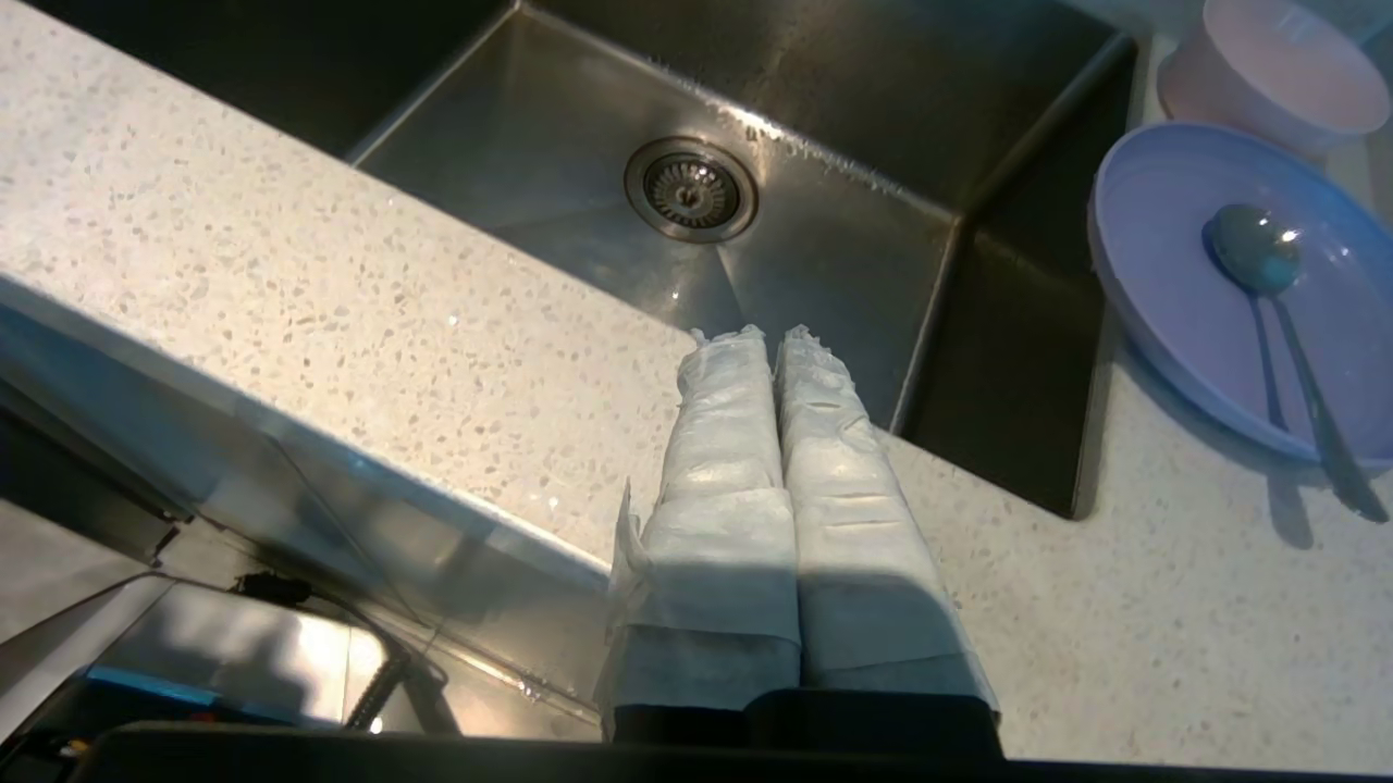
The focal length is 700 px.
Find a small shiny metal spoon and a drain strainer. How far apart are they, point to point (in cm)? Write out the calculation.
Small shiny metal spoon: pixel (1255, 246), depth ~ 36.8 cm
Drain strainer: pixel (689, 186), depth ~ 62.2 cm
Difference in the image plane ~ 32.3 cm
Depth difference = 62.2 - 36.8 = 25.4 cm
Straight-line distance = sqrt(difference in the image plane**2 + depth difference**2) = sqrt(32.3**2 + 25.4**2) = 41.1 cm
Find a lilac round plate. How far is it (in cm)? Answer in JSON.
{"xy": [1182, 170], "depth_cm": 38.9}
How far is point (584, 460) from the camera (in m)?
0.24
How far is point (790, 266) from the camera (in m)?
0.60
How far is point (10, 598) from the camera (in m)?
0.90
